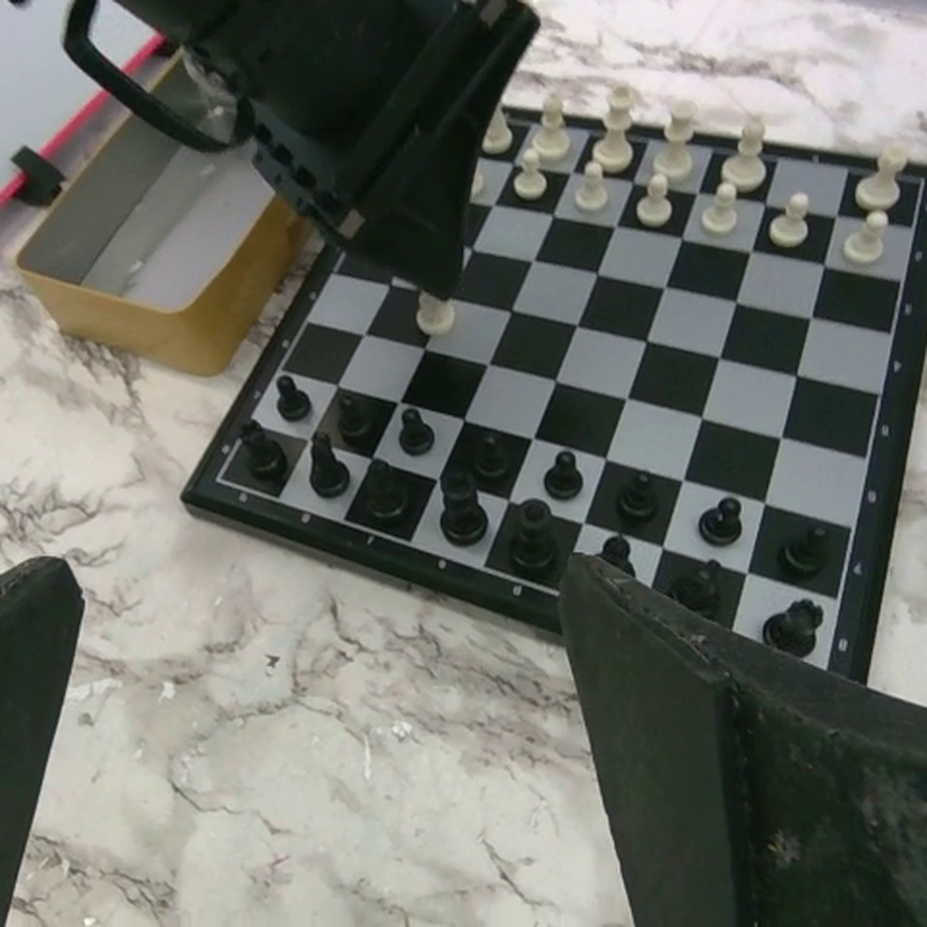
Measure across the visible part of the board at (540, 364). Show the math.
True span ≈ 28.1 cm
Endpoints: (283, 322), (909, 426)
Span in pixels = √((909 - 283)² + (426 - 322)²) = 635 px
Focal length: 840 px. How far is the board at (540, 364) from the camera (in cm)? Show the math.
Distance from the camera = focal length · true span / span in pixels = 840 · 28.1 / 635 = 37.2 cm
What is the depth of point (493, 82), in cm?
28.8
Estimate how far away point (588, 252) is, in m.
0.409
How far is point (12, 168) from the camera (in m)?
0.511
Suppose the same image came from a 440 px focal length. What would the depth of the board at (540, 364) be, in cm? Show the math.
Distance from the camera = focal length · true span / span in pixels = 440 · 28.1 / 635 = 19.5 cm
